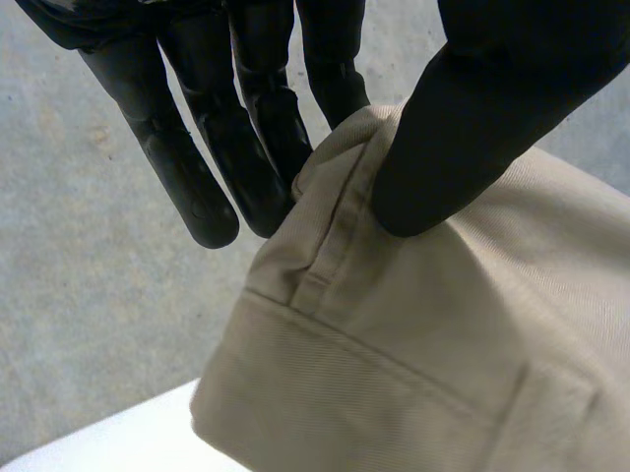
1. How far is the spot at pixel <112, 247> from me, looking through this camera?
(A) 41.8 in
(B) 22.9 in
(B) 22.9 in
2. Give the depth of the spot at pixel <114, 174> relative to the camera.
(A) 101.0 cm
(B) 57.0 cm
(B) 57.0 cm
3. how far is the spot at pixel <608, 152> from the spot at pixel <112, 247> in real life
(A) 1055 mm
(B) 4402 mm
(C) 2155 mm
(A) 1055 mm
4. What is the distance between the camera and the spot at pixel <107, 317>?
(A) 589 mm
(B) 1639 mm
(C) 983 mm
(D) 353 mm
(A) 589 mm
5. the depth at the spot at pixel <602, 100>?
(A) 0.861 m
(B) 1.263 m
(A) 0.861 m
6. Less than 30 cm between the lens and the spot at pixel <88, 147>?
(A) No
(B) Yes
(A) No
